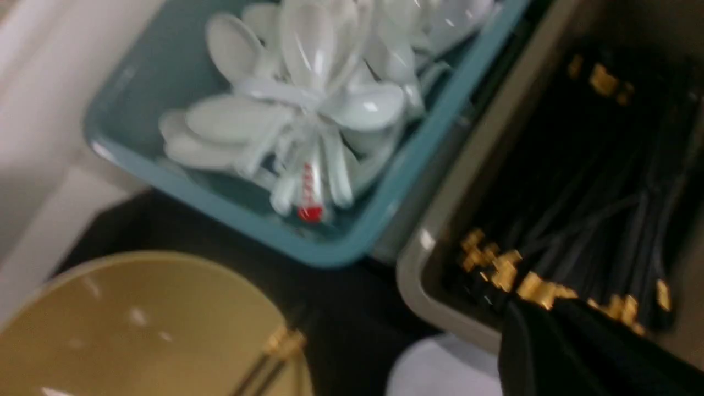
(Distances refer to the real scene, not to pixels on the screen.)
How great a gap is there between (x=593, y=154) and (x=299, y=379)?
0.257 metres

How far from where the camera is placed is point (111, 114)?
0.341 m

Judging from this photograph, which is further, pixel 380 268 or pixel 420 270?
pixel 380 268

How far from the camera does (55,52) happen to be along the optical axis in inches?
18.25

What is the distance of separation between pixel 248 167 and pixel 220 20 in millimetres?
112

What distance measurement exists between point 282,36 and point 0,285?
1.013 feet

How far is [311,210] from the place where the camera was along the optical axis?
13.54 inches

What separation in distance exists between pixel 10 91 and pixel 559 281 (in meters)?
0.499

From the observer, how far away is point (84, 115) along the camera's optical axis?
34.3cm

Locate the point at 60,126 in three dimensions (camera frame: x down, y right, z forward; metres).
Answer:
(-0.071, -0.267, 0.443)

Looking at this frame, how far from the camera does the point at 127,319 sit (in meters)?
0.332

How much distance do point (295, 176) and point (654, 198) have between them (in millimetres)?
249

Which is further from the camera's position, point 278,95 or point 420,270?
point 278,95

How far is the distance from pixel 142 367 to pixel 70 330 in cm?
5.4

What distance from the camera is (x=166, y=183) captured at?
1.061 ft

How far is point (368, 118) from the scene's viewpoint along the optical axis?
345 mm

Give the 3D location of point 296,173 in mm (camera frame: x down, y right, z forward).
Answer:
(-24, -46, 352)

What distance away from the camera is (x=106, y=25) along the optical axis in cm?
46.4

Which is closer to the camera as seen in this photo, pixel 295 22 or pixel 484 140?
pixel 484 140

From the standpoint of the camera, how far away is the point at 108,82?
13.74 inches

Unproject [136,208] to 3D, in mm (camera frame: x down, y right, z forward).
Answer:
(1, -187, 414)
